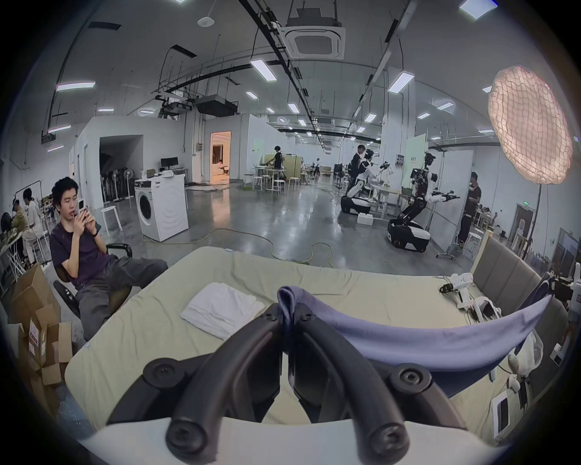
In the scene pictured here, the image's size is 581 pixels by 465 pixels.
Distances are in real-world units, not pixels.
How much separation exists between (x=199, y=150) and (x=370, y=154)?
249.26 inches

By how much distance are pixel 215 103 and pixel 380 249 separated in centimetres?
656.7

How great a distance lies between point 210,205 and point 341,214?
2.966 meters

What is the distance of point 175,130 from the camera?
500.8 cm

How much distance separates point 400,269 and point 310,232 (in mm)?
1389

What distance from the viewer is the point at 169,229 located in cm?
195.3

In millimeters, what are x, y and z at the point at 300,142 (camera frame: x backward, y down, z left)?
(-6226, -3620, -403)

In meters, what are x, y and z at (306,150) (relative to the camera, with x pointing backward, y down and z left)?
(-6.193, -3.228, -0.608)

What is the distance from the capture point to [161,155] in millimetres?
4785

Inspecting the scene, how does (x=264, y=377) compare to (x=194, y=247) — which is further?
(x=194, y=247)

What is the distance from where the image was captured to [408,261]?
75.88 inches

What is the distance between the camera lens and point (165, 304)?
0.543 metres

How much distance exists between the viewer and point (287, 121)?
6.059 meters

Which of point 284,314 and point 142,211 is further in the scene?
point 142,211

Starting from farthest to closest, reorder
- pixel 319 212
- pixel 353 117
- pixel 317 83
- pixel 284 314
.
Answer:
pixel 353 117, pixel 317 83, pixel 319 212, pixel 284 314

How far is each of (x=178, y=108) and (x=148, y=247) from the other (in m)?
6.153

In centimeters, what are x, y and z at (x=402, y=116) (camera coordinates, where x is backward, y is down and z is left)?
(-393.7, -381.0, -361.4)

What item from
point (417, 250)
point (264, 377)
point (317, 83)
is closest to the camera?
point (264, 377)

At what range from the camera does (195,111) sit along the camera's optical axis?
4949 mm

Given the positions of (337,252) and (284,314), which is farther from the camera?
(337,252)

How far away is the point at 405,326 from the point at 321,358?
72.3cm

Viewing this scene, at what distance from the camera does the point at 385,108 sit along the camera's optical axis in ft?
13.713

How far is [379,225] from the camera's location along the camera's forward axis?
3120mm
